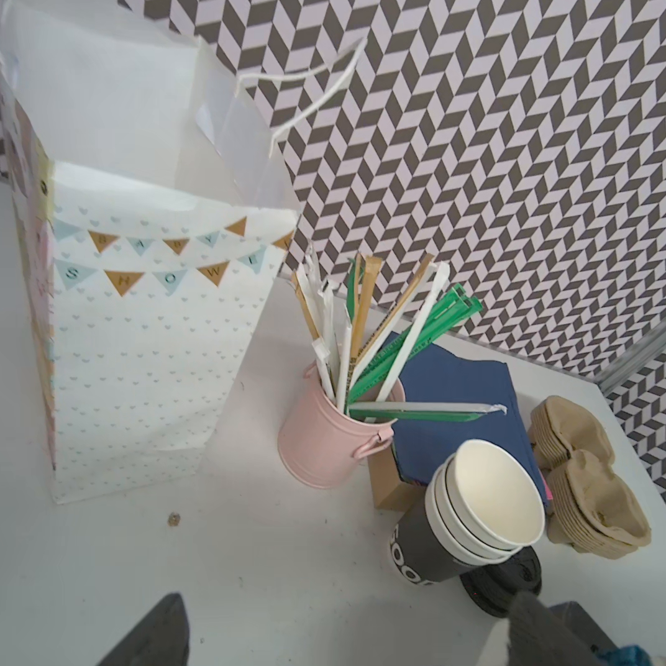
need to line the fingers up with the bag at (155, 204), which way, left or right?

Left, as far as I can tell.

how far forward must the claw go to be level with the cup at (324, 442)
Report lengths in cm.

Approximately 25.7 cm.

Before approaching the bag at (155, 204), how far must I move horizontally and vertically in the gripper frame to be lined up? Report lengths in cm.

It's 7.6 cm to the left and 6.7 cm up.

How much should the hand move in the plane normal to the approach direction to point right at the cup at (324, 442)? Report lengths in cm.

The sideways and vertical offset from the gripper's axis to the cup at (324, 442) is 0.5 cm to the left and 14.4 cm down.

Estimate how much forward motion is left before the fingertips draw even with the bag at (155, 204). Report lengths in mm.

Approximately 129 mm.

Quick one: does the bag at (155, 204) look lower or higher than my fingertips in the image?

The bag at (155, 204) is higher in the image.

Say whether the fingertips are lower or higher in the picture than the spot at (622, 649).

The fingertips are higher in the picture.

